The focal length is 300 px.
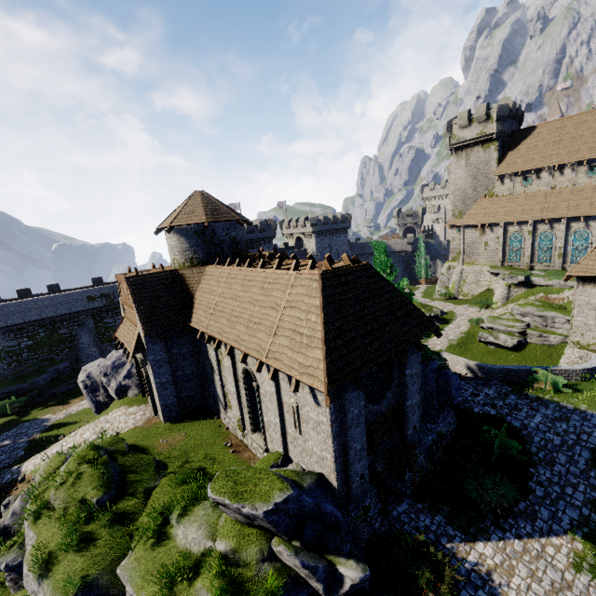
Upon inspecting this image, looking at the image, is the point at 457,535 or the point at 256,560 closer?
the point at 256,560

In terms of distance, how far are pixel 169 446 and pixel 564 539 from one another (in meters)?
18.2

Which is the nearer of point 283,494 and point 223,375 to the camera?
point 283,494

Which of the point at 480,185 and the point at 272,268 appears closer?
the point at 272,268

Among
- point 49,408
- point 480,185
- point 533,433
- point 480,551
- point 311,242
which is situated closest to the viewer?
point 480,551

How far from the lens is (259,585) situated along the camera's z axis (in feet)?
28.5

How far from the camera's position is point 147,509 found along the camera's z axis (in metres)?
12.1

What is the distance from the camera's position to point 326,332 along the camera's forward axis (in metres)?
10.2

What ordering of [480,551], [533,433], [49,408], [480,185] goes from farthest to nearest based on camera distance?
1. [480,185]
2. [49,408]
3. [533,433]
4. [480,551]

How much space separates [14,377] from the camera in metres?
32.2

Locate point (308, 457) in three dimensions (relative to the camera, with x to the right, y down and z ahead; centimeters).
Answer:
(43, 638, 1190)

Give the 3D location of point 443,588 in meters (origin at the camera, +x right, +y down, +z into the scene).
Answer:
(4.61, 9.18, 9.43)

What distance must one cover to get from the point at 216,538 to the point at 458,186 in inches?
1943

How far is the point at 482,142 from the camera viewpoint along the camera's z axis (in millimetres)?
40188

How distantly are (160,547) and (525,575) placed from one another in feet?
42.5

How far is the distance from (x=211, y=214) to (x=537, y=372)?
23.3 meters

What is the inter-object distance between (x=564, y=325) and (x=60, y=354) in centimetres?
5424

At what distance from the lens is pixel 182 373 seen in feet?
62.3

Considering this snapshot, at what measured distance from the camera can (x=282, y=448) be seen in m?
13.1

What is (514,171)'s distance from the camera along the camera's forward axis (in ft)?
124

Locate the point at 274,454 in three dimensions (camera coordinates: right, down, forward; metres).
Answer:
(-1.04, 6.86, 13.03)

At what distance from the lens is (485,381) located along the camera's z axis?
1959 centimetres

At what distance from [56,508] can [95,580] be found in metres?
4.11
